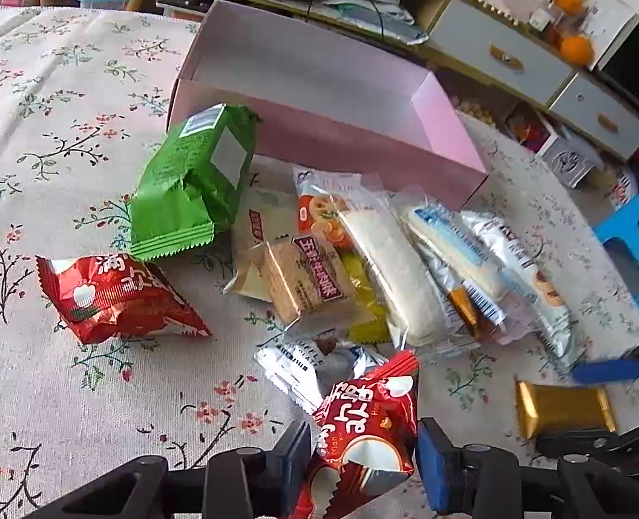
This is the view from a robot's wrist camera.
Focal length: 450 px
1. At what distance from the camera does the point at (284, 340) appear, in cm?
Around 21.0 centimeters.
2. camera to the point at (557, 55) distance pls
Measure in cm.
Estimated at 109.5 centimeters.
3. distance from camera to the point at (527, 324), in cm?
It's about 25.2 centimeters away.
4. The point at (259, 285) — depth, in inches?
I'd say 8.8 inches.
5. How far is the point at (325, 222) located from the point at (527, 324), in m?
They're about 0.136 meters apart.
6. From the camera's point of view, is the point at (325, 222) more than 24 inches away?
No
